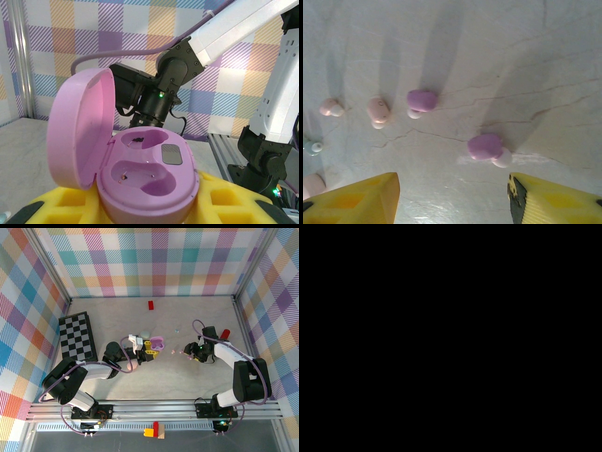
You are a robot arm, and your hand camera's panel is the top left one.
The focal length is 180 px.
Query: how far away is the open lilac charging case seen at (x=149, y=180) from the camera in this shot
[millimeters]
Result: 70 mm
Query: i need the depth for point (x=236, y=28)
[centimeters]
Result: 27.0 cm
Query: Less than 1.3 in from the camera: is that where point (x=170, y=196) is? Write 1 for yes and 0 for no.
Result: 0
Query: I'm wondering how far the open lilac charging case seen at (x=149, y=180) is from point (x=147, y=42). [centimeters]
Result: 63.2 cm
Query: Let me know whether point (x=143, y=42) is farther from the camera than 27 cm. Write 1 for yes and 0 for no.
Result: 1
